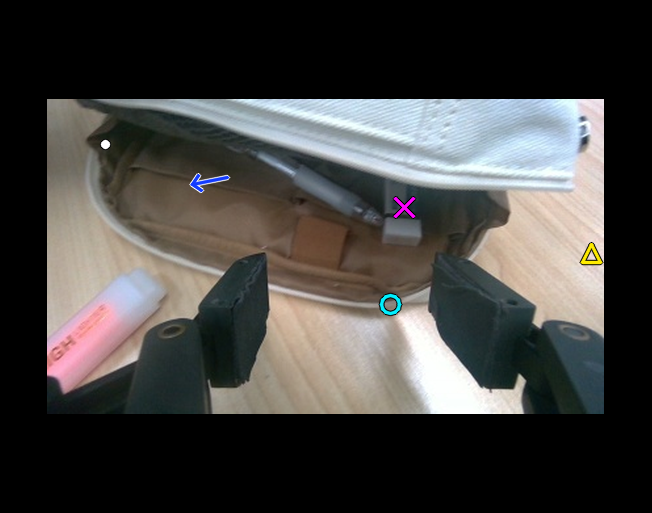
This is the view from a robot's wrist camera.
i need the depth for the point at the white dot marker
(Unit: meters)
It's 0.170 metres away.

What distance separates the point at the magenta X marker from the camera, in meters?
It's 0.146 metres away.

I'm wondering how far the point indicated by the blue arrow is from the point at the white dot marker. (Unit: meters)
Best guess: 0.056 metres.

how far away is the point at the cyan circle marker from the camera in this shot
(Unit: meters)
Around 0.142 metres.

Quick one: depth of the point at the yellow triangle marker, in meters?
0.151 metres.

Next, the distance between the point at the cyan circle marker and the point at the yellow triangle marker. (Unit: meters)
The distance is about 0.112 metres.

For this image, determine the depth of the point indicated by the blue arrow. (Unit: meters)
0.173 metres or so.

